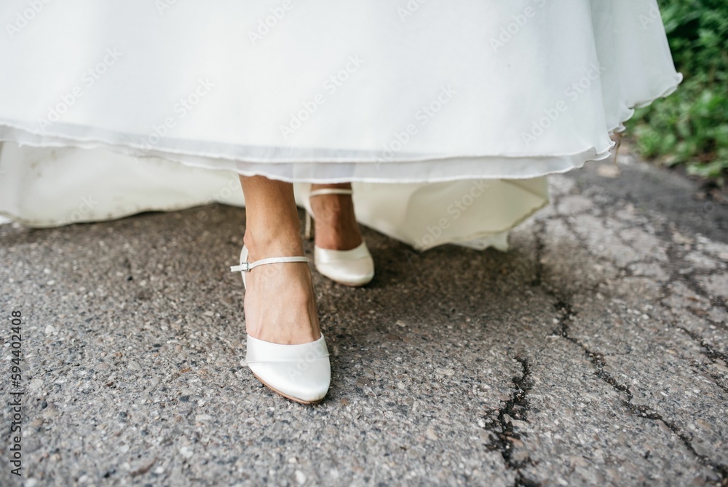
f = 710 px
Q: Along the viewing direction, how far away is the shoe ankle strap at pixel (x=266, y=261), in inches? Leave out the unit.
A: 28.4
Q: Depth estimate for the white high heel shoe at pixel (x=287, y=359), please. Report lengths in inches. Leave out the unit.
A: 27.3
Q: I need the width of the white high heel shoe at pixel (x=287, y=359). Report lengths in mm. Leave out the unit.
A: 77
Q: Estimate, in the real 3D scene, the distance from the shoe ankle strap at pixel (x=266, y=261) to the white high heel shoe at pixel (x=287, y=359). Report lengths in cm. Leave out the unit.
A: 10.2
